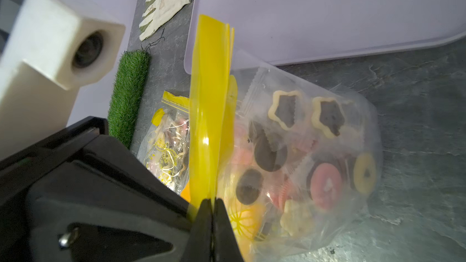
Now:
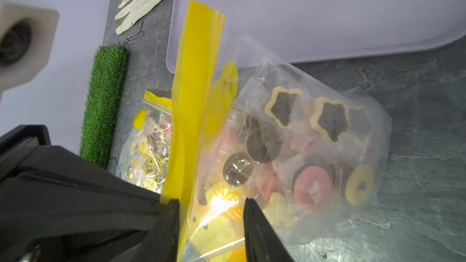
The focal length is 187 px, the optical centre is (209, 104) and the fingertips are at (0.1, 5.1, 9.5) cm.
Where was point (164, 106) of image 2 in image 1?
[181, 105]
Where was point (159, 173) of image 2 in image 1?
[174, 167]
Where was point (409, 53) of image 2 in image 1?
[419, 50]
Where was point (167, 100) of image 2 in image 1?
[184, 99]
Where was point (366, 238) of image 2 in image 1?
[374, 234]
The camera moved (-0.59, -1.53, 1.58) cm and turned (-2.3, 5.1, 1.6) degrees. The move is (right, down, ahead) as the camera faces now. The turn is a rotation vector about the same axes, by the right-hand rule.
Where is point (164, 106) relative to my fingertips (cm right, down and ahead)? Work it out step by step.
In image 1: (181, 105)
Lens distortion: small
Corrected for the turn = (181, 105) rotated by (2.3, -5.1, -1.6) degrees = (164, 98)
Disparity in y = 98 - 106 = -8 px, too small to triangulate
Depth by eye ≈ 34.3 cm
Right of the camera = (x - centre x) × depth / focal length = (164 - 209) × 34.3 / 187 = -8.3 cm
Down from the camera = (y - centre y) × depth / focal length = (106 - 104) × 34.3 / 187 = 0.4 cm
From the fingertips = (right, down, depth) - fingertips = (-8.3, 0.4, 34.3) - (0.1, 5.1, 9.5) = (-8.4, -4.7, 24.8) cm
Between the fingers? no
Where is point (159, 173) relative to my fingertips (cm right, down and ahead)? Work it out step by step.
In image 1: (174, 167)
Lens distortion: small
Corrected for the turn = (174, 167) rotated by (2.3, -5.1, -1.6) degrees = (159, 161)
Disparity in y = 161 - 173 = -12 px
Pixels from centre = 161 - 104 = 57 px
Depth = (focal length × move down - pixels from centre × move ahead) / disparity = (187 × (-1.53) - 57 × 1.58) / (-12) = (-286.11 - 90.06) / (-12) = -376.17 / (-12) = 31.3 cm
Right of the camera ≈ -8.4 cm
Down from the camera ≈ 10.7 cm
From the fingertips = (right, down, depth) - fingertips = (-8.4, 10.7, 31.3) - (0.1, 5.1, 9.5) = (-8.5, 5.6, 21.8) cm
Between the fingers? no
